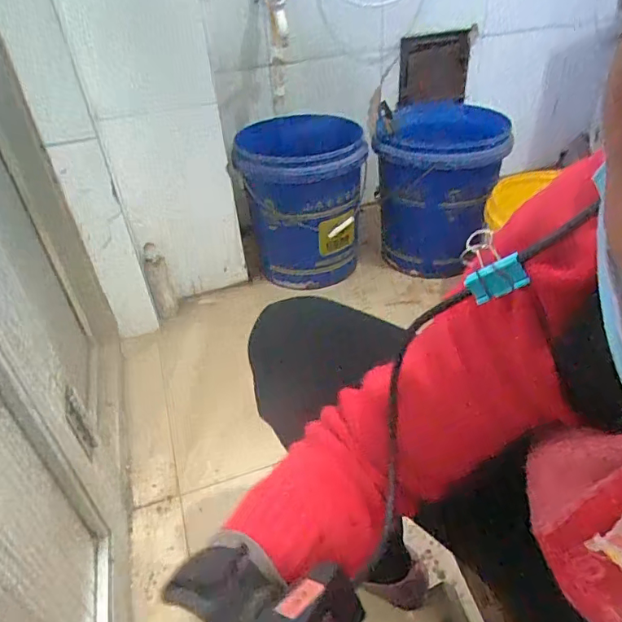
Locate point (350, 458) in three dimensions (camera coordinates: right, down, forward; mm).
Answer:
(24, 91, 305)

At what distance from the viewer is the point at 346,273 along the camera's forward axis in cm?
126.7

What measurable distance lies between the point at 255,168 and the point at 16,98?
0.441 m

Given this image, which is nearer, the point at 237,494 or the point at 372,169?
the point at 237,494

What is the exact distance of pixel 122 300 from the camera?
107.9 centimetres

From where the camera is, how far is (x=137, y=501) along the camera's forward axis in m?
0.796

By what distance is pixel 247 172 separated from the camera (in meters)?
1.049

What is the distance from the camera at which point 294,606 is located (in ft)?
0.721

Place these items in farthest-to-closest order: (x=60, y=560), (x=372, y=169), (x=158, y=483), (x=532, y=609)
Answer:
(x=372, y=169)
(x=158, y=483)
(x=60, y=560)
(x=532, y=609)

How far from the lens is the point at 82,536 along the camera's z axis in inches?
22.90

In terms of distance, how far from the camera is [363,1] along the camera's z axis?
1.421 metres

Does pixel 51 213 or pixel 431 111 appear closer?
pixel 51 213

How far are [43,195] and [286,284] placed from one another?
1.871ft

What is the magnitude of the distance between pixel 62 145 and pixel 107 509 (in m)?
0.613

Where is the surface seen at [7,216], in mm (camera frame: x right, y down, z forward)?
(-513, -161, 836)

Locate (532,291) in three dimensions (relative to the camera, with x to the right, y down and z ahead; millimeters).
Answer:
(98, -9, 219)

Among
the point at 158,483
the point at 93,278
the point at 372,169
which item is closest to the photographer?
the point at 158,483

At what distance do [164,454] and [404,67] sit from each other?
3.865 ft

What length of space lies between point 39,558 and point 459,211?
1.064 meters

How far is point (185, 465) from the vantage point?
0.842 m

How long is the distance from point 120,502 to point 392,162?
890mm

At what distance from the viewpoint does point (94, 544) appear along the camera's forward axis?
0.614 m

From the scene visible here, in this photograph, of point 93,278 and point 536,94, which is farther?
point 536,94
